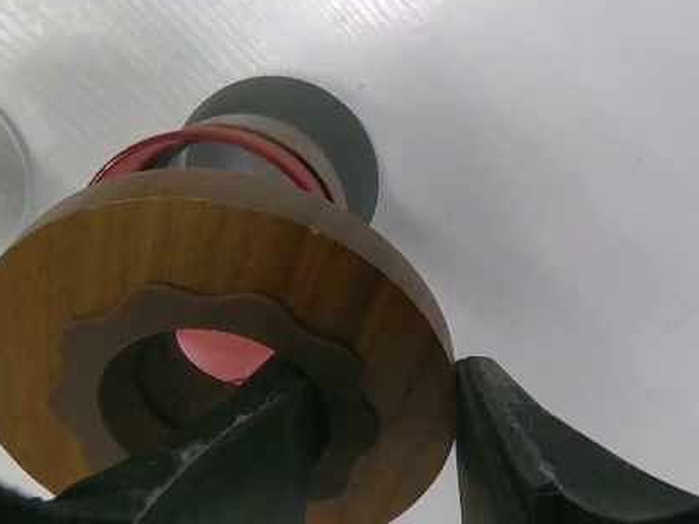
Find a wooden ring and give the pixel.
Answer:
(165, 297)

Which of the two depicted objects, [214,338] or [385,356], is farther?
[214,338]

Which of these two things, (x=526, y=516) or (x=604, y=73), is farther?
(x=604, y=73)

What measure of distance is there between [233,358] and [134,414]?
0.025 metres

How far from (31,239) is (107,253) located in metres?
0.013

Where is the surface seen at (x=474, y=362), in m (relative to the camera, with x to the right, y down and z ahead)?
(0.025, 0.020, 0.129)

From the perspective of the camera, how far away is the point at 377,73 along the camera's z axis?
0.289 m

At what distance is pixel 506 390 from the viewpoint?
11.0cm

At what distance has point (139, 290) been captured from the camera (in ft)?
0.402

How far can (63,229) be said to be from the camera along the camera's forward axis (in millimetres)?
118

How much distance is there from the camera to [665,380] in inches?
12.79

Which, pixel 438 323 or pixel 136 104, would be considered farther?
pixel 136 104

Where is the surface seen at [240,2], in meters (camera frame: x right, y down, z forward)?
(-0.046, -0.109, 0.284)

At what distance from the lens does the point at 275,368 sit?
124 millimetres

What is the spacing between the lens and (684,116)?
285 millimetres

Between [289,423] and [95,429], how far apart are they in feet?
0.190

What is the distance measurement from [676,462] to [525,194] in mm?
170

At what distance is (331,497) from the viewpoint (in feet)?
0.490
